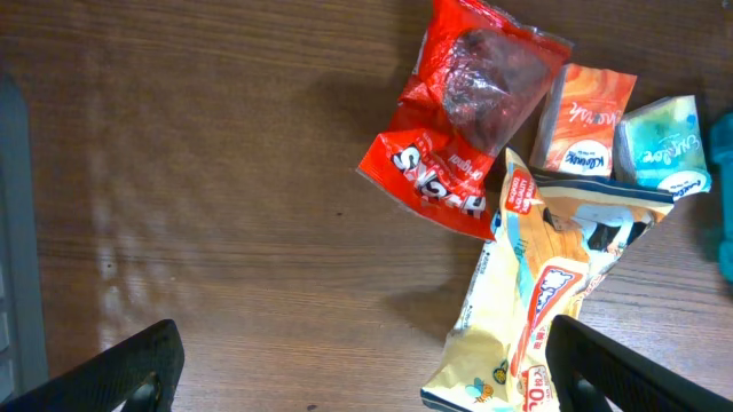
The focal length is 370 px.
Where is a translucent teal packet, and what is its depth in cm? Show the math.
Position in the image: (657, 148)
Endpoints: (649, 105), (665, 190)
Size in the image = √((665 - 649)² + (190 - 105)²) = 86 px
Actual size ≈ 6.3 cm
Distance = focal length · actual size / size in the image = 370 · 6.3 / 86 = 27.1 cm
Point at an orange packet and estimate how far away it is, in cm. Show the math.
Position in the image: (589, 95)
Endpoints: (568, 171), (596, 69)
Size in the image = √((596 - 568)² + (171 - 69)²) = 106 px
Actual size ≈ 7.1 cm
Distance = focal length · actual size / size in the image = 370 · 7.1 / 106 = 24.8 cm
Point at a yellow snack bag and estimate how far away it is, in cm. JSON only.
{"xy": [568, 222], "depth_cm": 24.0}
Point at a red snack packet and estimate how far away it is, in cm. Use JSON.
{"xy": [489, 63], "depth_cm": 24.1}
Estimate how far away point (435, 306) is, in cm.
31.3
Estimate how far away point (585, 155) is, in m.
0.262
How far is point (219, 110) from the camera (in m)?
0.279
